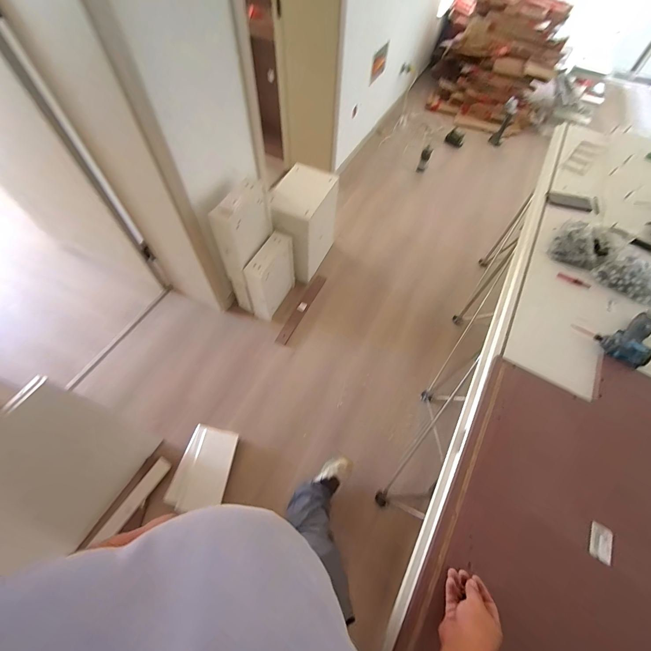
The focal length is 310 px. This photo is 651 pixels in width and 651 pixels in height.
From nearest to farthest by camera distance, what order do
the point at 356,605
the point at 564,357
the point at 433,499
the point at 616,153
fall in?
the point at 433,499
the point at 564,357
the point at 356,605
the point at 616,153

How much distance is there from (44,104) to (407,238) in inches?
76.02

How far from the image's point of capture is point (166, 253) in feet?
5.627

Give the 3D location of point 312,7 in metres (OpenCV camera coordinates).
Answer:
(-0.076, -1.851, 1.800)

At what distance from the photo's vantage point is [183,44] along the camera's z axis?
99.1 cm

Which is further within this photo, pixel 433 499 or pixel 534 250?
pixel 534 250

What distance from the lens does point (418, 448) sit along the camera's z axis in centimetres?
123.3

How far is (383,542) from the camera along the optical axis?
129.6 cm

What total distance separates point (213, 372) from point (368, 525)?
1059 mm

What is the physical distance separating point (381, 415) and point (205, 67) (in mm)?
1588

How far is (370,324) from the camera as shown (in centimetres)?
176.5

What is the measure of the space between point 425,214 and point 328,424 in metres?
1.800

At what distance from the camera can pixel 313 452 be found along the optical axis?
57.50 inches

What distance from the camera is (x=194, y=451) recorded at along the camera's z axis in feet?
4.678

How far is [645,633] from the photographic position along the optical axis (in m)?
0.793

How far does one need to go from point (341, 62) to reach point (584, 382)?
2228mm

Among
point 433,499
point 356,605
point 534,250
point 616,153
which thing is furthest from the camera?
point 616,153

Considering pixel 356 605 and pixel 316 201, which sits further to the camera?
pixel 316 201

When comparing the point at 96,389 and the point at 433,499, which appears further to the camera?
the point at 96,389

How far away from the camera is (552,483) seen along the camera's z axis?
0.850 metres

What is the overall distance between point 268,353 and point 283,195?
841 millimetres

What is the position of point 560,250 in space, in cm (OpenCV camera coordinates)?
(83.6, -26.5, 109.7)

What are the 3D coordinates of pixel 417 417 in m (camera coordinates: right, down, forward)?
(0.450, 0.450, 1.514)
